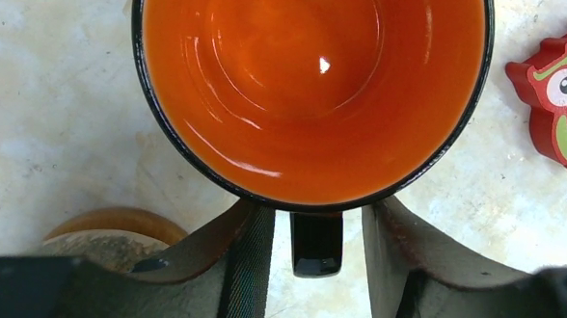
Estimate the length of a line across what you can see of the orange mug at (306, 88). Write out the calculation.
Real size ≈ 8.3 cm
Edge pixels: (143, 88), (481, 88)
Size in the image = 481 - 143 = 338 px
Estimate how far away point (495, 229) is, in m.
0.226
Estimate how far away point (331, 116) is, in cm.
13.9
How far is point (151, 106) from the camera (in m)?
0.097
